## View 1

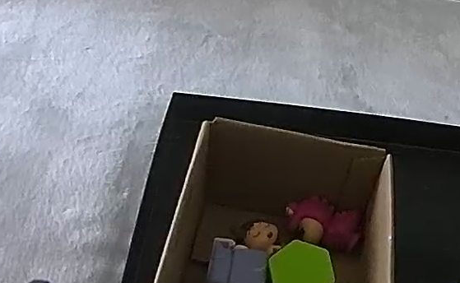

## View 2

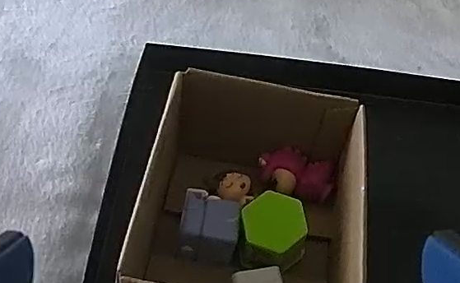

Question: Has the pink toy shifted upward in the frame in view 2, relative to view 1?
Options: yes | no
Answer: yes

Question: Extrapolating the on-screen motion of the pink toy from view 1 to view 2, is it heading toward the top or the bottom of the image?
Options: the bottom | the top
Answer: the top

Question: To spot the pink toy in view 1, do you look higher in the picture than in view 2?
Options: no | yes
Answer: no

